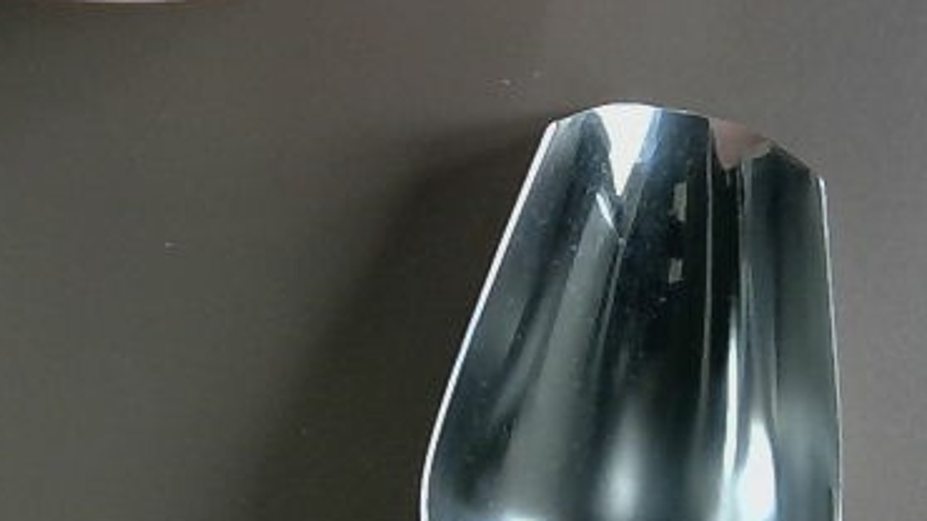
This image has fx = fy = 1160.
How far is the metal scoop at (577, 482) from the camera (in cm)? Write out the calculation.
True size ≈ 9.8 cm
Edge pixels: (424, 482), (838, 482)
Size in the image = 838 − 424 = 414 px
Distance from the camera = focal length × true size ÷ size in the image = 1160 × 9.8 ÷ 414 = 27.5 cm
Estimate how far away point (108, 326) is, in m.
0.31
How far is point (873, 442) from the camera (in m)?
0.31
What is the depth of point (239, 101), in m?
0.31
